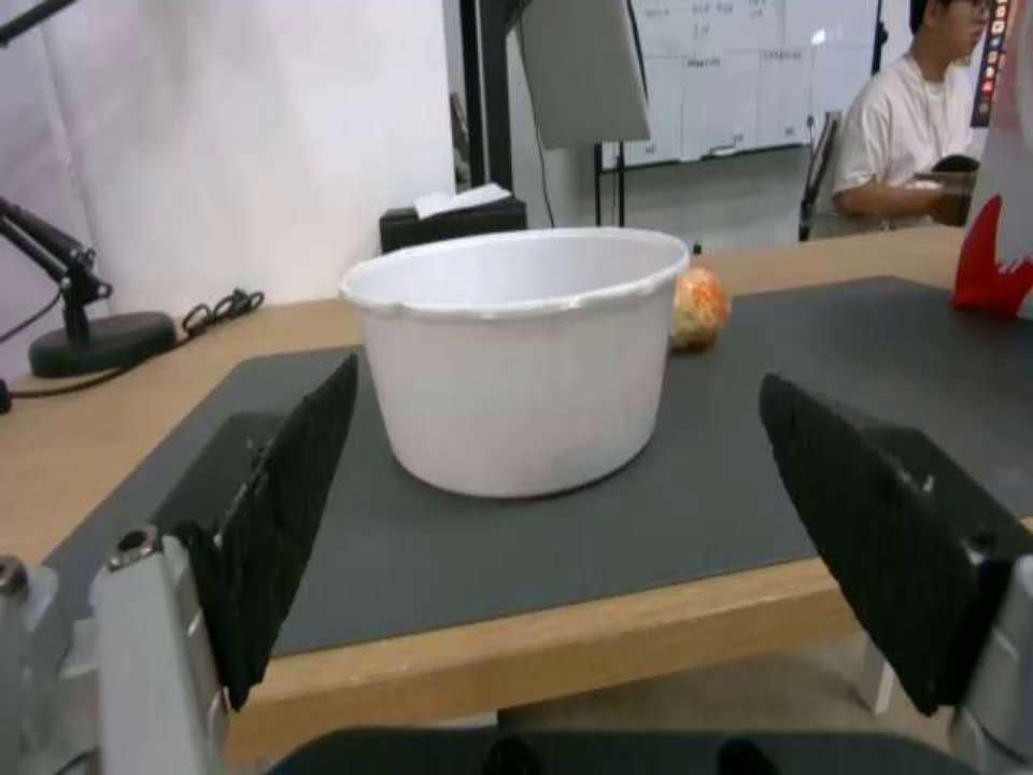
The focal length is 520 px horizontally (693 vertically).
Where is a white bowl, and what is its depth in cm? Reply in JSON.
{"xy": [518, 346], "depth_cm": 26.2}
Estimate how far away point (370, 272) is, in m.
0.38
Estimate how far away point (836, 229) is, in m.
1.97
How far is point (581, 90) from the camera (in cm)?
184.1
